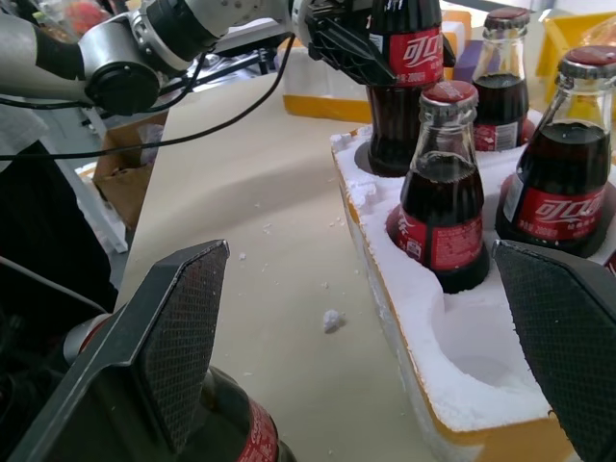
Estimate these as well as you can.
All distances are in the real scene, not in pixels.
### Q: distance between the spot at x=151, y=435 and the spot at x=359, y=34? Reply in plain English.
Estimated: 26.3cm.

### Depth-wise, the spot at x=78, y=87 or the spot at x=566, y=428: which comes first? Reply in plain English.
I'd say the spot at x=566, y=428.

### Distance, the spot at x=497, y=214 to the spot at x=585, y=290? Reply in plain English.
Just about 20.6cm.

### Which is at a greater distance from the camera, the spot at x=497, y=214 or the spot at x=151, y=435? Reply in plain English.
the spot at x=497, y=214

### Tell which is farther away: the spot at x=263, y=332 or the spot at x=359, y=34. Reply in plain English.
Looks like the spot at x=263, y=332.

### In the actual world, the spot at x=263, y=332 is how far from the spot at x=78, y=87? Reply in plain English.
roughly 28.3cm

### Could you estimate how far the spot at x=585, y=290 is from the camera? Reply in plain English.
The camera is 6.8cm from the spot at x=585, y=290.

